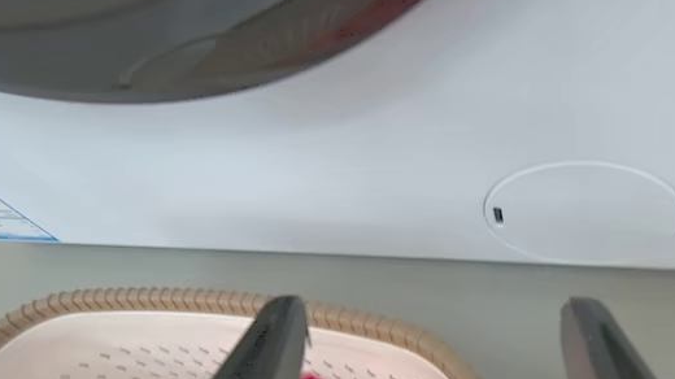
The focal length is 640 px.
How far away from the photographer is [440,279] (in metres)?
0.430

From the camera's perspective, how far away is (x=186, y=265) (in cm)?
50.2

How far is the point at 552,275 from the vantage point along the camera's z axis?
1.338ft

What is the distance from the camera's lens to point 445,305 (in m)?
0.418
